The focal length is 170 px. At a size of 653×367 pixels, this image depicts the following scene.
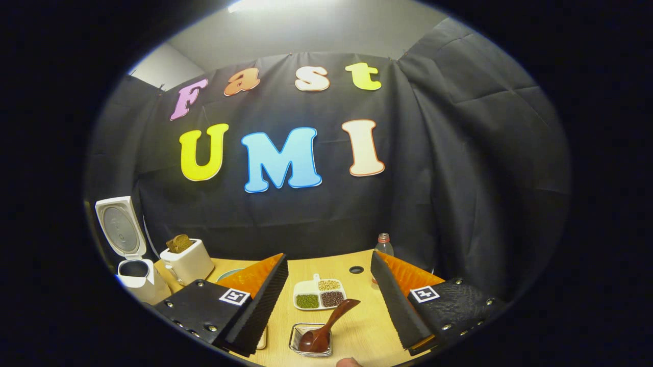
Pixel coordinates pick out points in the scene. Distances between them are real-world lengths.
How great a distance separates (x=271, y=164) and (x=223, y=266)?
59.0 centimetres

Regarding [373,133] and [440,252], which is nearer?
[440,252]

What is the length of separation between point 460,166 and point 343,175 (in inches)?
20.91

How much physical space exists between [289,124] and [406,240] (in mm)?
840

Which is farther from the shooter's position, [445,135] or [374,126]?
[374,126]

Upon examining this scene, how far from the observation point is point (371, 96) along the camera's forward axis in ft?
2.468

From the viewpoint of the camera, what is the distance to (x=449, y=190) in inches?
21.04

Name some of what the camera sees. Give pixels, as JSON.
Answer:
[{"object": "chopstick holder", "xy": [297, 338]}]

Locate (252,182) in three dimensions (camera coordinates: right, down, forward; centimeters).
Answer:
(-33.4, -1.8, 68.3)

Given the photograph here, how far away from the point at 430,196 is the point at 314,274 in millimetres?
613

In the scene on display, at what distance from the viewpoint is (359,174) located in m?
0.729

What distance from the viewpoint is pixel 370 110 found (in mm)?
747

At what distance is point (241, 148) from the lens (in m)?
0.675

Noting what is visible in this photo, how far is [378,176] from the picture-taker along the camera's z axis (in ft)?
2.460

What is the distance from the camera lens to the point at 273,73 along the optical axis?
0.696 metres

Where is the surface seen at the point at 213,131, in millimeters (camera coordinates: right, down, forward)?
(-580, -312, 646)

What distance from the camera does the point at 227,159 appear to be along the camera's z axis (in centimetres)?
66.5
